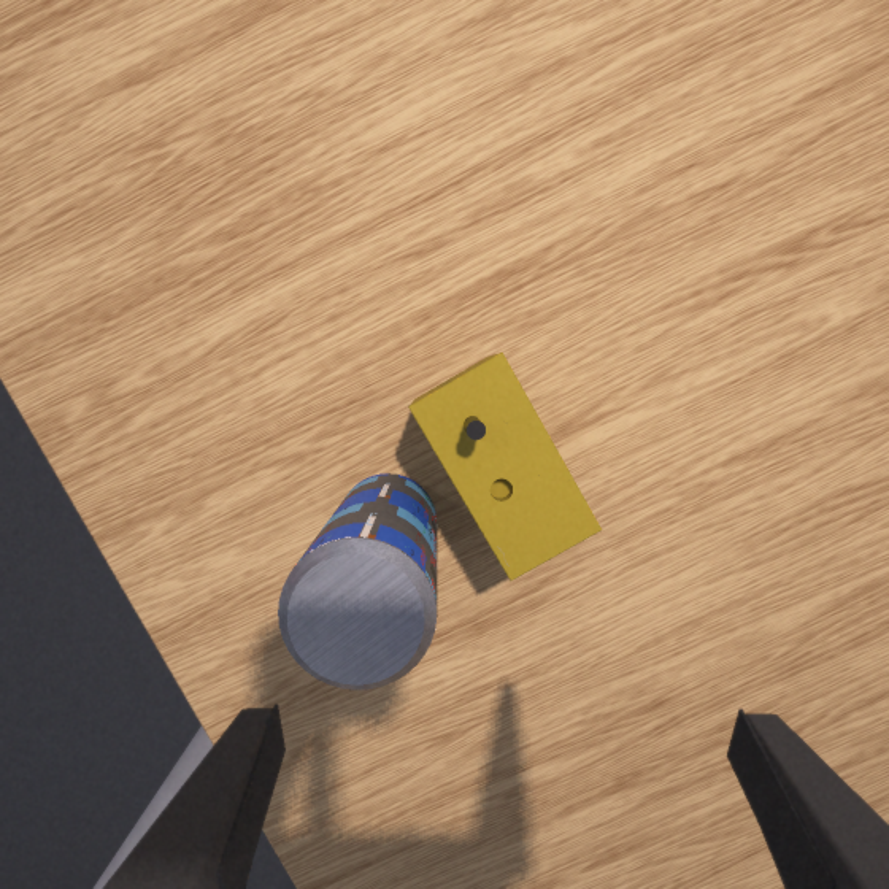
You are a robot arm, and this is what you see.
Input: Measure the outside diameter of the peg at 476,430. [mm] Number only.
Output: 7
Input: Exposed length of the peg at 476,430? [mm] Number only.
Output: 24
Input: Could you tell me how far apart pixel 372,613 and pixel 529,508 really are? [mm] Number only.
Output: 86
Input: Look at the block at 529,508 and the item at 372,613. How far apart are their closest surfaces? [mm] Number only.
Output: 20
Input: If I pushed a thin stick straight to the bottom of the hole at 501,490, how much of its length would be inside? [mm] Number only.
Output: 7
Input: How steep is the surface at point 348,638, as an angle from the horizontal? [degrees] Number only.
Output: 0
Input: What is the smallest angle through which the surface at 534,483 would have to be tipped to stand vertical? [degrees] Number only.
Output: 90
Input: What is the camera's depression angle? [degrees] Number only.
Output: 83
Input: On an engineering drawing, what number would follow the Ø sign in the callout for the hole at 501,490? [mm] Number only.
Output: 10
